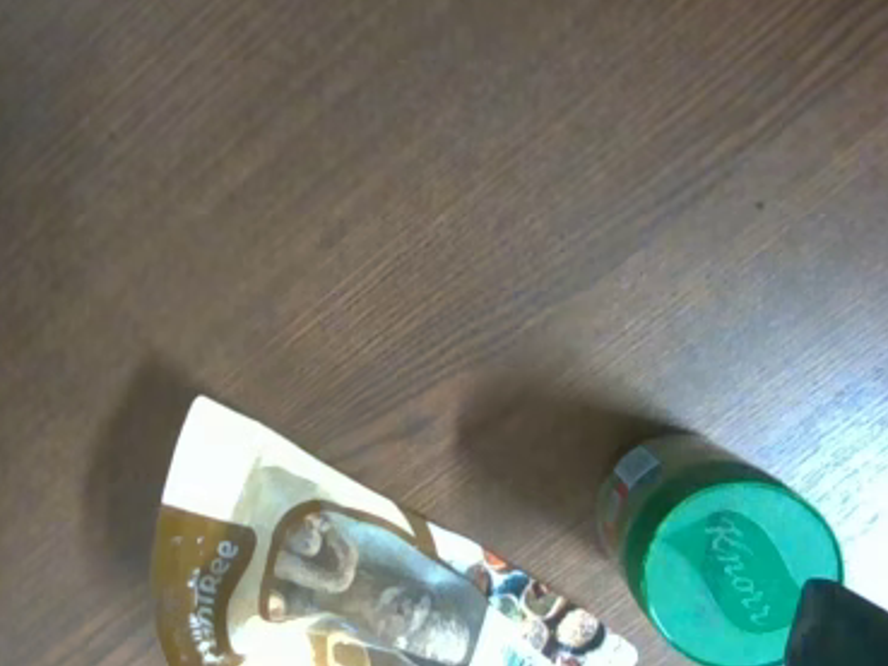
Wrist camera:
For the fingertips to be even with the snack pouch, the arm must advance 6.7 inches.
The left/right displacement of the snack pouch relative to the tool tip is 1.2 inches to the left.
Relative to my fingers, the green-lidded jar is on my right.
